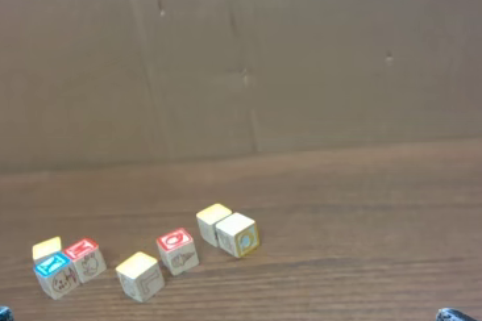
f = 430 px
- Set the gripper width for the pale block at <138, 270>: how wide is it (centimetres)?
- 4 centimetres
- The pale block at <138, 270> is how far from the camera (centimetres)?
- 39 centimetres
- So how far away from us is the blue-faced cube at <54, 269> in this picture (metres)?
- 0.42 metres
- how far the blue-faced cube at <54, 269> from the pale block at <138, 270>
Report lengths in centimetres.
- 9 centimetres
